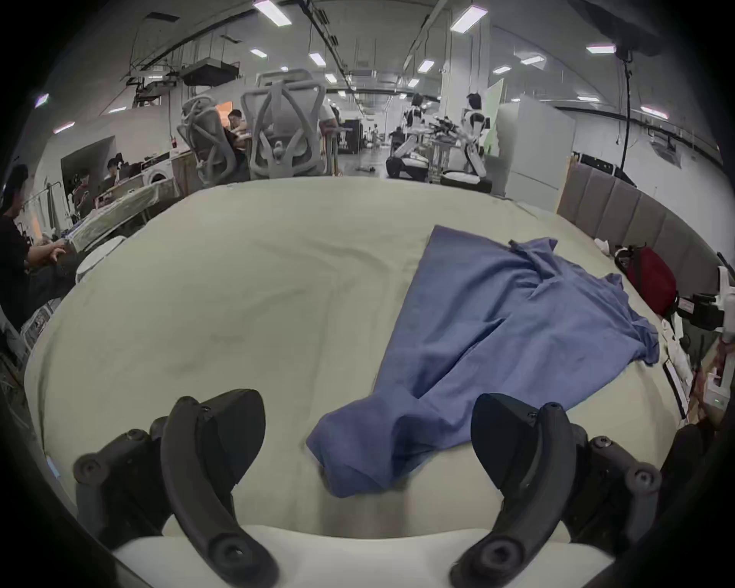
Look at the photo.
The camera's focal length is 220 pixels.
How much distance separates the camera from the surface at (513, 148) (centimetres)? Roughly 210.6 cm.
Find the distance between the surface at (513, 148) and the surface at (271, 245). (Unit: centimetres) approx 338.0 cm
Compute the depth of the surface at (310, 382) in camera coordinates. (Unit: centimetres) I'd say 16.6 cm.
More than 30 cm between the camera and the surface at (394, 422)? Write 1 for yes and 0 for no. 0
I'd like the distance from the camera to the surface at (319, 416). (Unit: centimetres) Depth: 14.4 cm.
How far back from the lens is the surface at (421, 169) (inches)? Maybe 123.1 in.
